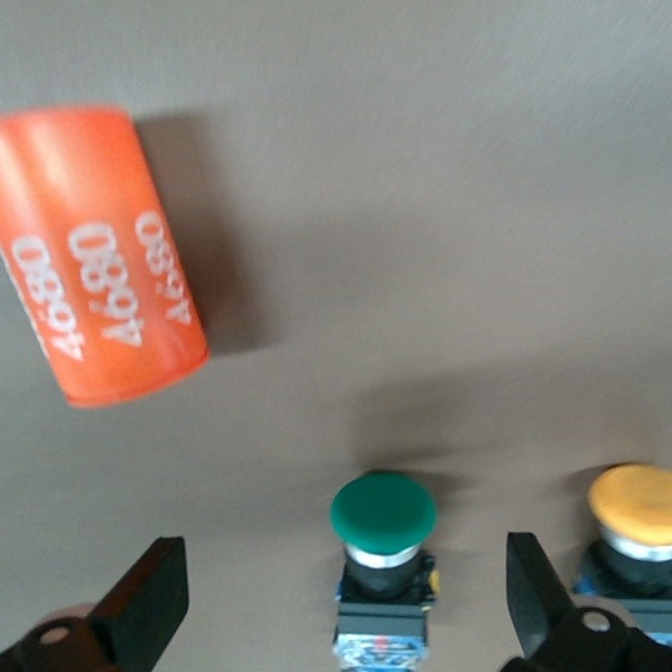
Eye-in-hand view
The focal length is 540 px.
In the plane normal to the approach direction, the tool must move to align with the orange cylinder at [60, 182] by 78 mm to the left and 107 mm up.
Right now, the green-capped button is 33 mm from the gripper tips.
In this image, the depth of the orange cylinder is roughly 147 mm.
